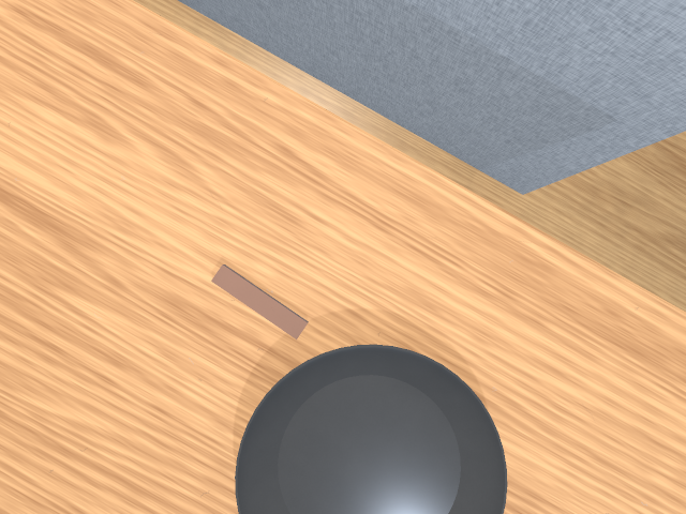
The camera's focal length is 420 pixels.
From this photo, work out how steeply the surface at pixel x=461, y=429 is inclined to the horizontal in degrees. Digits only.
32
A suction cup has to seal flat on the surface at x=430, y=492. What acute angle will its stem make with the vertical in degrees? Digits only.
0
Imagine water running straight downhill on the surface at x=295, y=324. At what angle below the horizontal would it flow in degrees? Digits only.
0
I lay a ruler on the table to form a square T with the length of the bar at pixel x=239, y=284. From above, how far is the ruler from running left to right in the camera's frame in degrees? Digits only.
60
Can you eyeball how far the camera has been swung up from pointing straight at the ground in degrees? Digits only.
1
